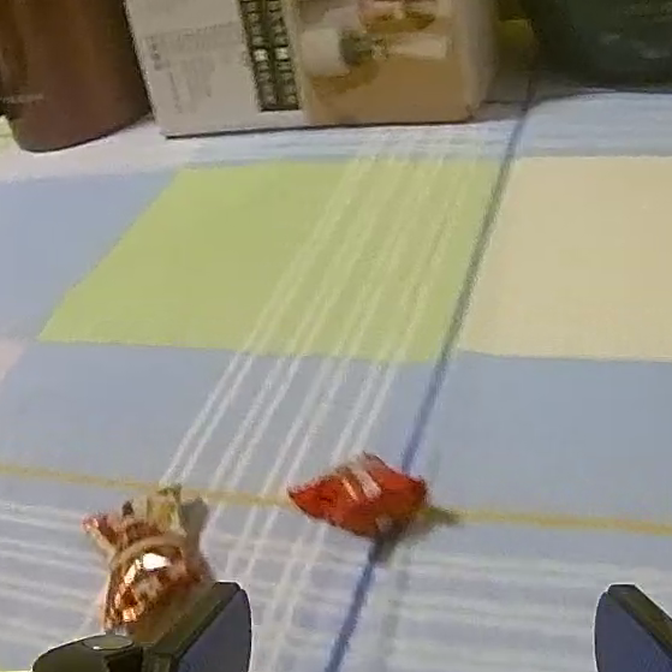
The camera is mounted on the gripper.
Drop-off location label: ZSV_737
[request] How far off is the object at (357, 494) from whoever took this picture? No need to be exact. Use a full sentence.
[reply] The image puts the object at (357, 494) at a depth of 24 centimeters.
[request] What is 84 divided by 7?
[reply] 12
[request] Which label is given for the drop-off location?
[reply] ZSV_737
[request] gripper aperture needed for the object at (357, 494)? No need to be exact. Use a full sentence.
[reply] The physical width of the object at (357, 494) comes out to 2 centimeters.
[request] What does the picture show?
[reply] It shows a gripper's view of a pastel checked cloth with two small wrapped items near the front and a box towards the back.
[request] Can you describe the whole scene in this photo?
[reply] Two small, shiny wrapped items, one red and one patterned in red and gold tones, rest on a cloth with blue, green and cream checks and white stripes. Behind them are a printed box, a brown object and a dark object. The dark tips of a gripper show at the bottom edge.
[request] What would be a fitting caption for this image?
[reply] Small shiny wrapped items on a checked cloth
